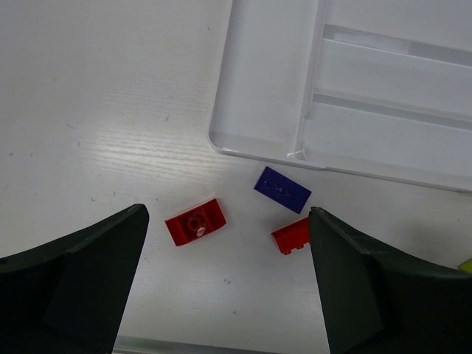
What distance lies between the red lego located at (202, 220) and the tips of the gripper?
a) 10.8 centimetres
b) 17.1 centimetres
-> b
